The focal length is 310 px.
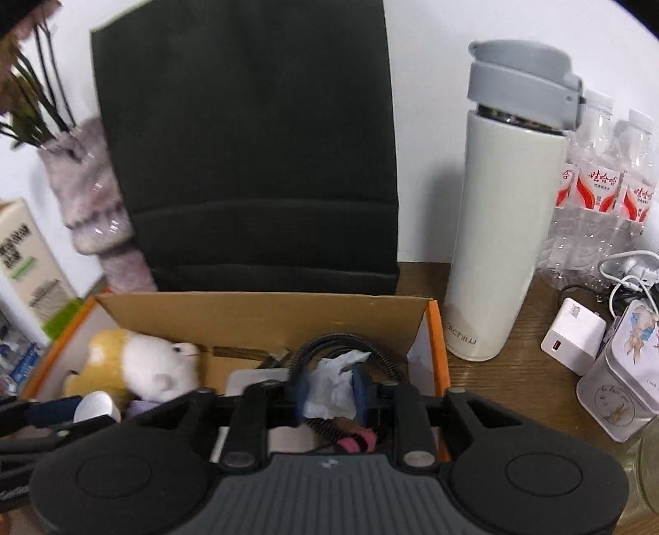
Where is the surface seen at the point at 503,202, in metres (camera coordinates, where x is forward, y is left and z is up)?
(0.146, -0.096, 0.052)

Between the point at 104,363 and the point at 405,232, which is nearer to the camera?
the point at 104,363

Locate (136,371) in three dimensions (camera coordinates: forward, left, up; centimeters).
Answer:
(20.3, 15.5, -6.0)

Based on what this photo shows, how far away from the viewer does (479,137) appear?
5.36 inches

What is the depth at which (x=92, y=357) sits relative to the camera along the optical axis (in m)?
0.203

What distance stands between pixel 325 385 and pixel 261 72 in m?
0.185

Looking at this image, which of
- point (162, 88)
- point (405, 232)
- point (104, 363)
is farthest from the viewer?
point (405, 232)

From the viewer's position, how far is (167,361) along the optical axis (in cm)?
21.1

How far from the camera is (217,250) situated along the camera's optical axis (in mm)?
257

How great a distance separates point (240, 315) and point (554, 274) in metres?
0.336

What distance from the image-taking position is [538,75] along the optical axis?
0.091 m

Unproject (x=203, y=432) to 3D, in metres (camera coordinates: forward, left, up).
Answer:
(0.072, 0.034, -0.036)

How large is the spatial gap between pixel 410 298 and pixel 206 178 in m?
0.176

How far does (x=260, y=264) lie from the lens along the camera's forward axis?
258 mm

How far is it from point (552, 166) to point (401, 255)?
9.16 inches

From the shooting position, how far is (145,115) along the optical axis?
18.0 centimetres

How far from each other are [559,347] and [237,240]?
0.972ft

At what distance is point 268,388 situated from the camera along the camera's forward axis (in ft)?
0.314

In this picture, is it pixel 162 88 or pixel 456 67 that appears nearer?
pixel 162 88

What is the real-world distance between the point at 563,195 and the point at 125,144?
1.289 ft

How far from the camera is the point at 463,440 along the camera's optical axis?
67 millimetres

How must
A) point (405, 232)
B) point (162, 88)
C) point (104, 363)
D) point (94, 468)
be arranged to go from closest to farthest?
point (94, 468), point (162, 88), point (104, 363), point (405, 232)
